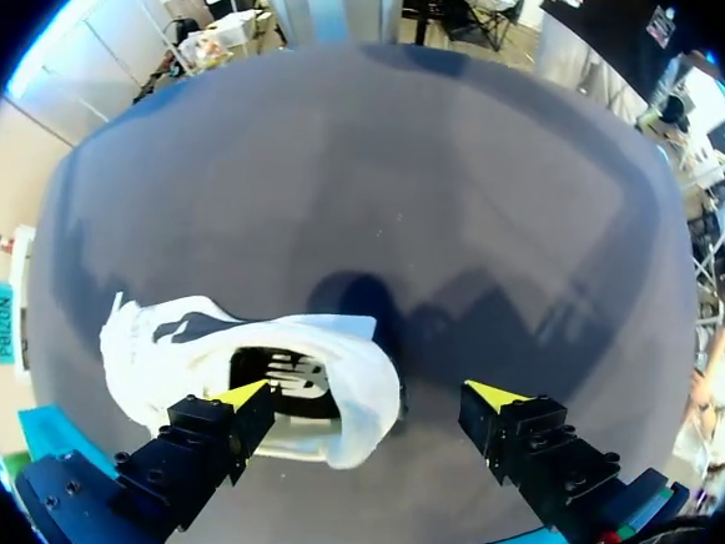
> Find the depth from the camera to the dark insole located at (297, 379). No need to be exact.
16 cm
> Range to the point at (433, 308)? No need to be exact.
21 cm
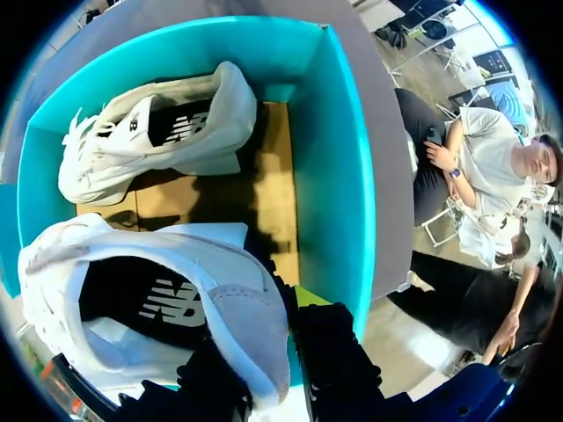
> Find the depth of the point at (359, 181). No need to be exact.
10 cm
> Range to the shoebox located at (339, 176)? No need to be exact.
13 cm
